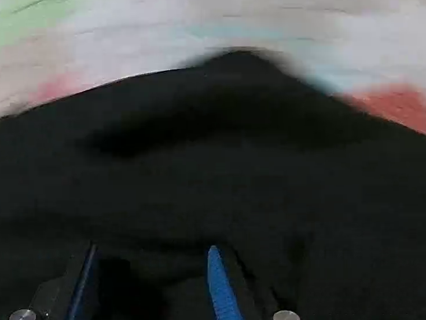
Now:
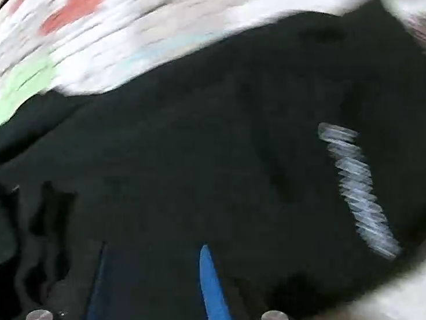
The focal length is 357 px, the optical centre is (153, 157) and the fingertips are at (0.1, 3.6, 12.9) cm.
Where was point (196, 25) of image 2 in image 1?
[281, 17]
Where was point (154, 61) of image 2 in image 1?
[214, 45]
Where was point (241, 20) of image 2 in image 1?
[345, 37]
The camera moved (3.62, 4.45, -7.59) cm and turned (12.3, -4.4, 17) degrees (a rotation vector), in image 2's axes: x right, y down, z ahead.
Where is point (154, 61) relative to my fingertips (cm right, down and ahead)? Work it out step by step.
Match in image 1: (214, 45)
Lens distortion: small
With the camera's turn undone = (214, 45) rotated by (-12.3, 4.4, -17) degrees = (215, 107)
Parallax in x = 215 - 154 = 61 px
Pixels from centre = 215 - 153 = 62 px
Depth = (focal length * move right - pixels from centre * move ahead) / parallax = (357 * 3.62 - 62 * (-7.59)) / 61 = (1292.34 - (-470.58)) / 61 = 1762.92 / 61 = 28.9 cm
Right of the camera ~ 0.1 cm
Down from the camera ~ -8.0 cm
Offset = (right, down, depth) - fingertips = (0.1, -8.0, 28.9) - (0.1, 3.6, 12.9) = (0.0, -11.6, 16.0) cm
Would the fingertips close on that exact spot? no
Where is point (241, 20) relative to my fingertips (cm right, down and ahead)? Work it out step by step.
Match in image 1: (345, 37)
Lens distortion: too large to triangulate
Depth ~ 26.0 cm
Right of the camera ~ 6.9 cm
Down from the camera ~ -10.7 cm
Offset = (right, down, depth) - fingertips = (6.9, -10.7, 26.0) - (0.1, 3.6, 12.9) = (6.8, -14.3, 13.1) cm
Would the fingertips close on that exact spot? no
